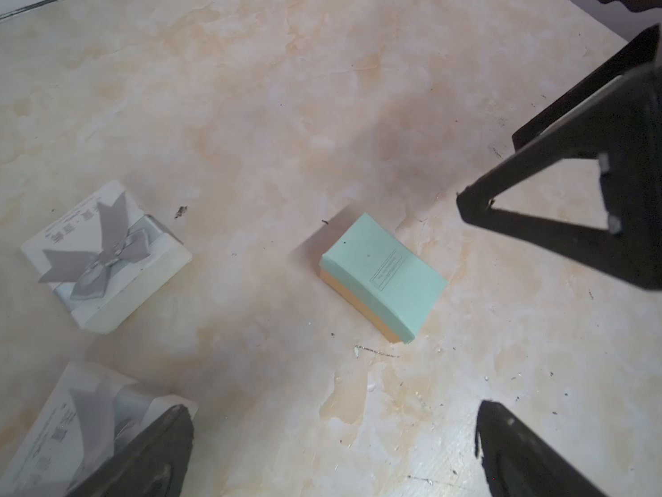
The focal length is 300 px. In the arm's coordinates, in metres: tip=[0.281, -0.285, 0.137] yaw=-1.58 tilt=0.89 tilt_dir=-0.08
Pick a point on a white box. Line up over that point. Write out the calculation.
White box: pixel (73, 234)
Going straight down, the gripper lands at: (316, 407)
Gap right in the picture ≈ -0.167 m
Gap up in the picture ≈ 0.100 m
Picture right, in the arm's axes = (cos(yaw), sin(yaw)) = (cos(-1.58), sin(-1.58)) = (-0.009, -1.000)
Picture up, in the arm's axes = (-sin(yaw), cos(yaw)) = (1.000, -0.009)
Move = gap right × picture right + gap up × picture up = -0.167 × (-0.009, -1.000) + 0.100 × (1.000, -0.009) = (0.102, 0.166) m
New position = tip + move = (0.281, -0.285) + (0.102, 0.166) = (0.383, -0.119) m
Length of the move = √(0.102² + 0.166²) = 0.195 m
Lined up already (within 0.02 m)? 0.195 ≥ 0.02, so no
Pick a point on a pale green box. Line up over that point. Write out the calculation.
Pale green box: pixel (377, 273)
Going straight down, the gripper lands at: (316, 407)
Gap right in the picture ≈ 0.038 m
Gap up in the picture ≈ 0.079 m
Picture right, in the arm's axes = (cos(yaw), sin(yaw)) = (cos(-1.58), sin(-1.58)) = (-0.009, -1.000)
Picture up, in the arm's axes = (-sin(yaw), cos(yaw)) = (1.000, -0.009)
Move = gap right × picture right + gap up × picture up = 0.038 × (-0.009, -1.000) + 0.079 × (1.000, -0.009) = (0.079, -0.039) m
New position = tip + move = (0.281, -0.285) + (0.079, -0.039) = (0.360, -0.324) m
Length of the move = √(0.079² + (-0.039)²) = 0.088 m
Lined up already (within 0.02 m)? 0.088 ≥ 0.02, so no
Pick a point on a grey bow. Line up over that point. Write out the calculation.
Grey bow: pixel (82, 267)
Going straight down, the gripper lands at: (316, 407)
Gap right in the picture ≈ -0.154 m
Gap up in the picture ≈ 0.079 m
Picture right, in the arm's axes = (cos(yaw), sin(yaw)) = (cos(-1.58), sin(-1.58)) = (-0.009, -1.000)
Picture up, in the arm's axes = (-sin(yaw), cos(yaw)) = (1.000, -0.009)
Move = gap right × picture right + gap up × picture up = -0.154 × (-0.009, -1.000) + 0.079 × (1.000, -0.009) = (0.080, 0.153) m
New position = tip + move = (0.281, -0.285) + (0.080, 0.153) = (0.361, -0.132) m
Length of the move = √(0.080² + 0.153²) = 0.173 m
Lined up already (within 0.02 m)? 0.173 ≥ 0.02, so no
